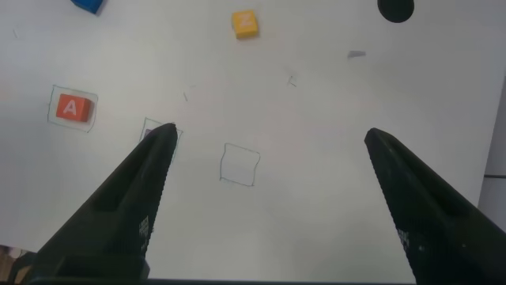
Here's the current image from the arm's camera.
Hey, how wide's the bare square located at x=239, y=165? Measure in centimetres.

approximately 4.8 cm

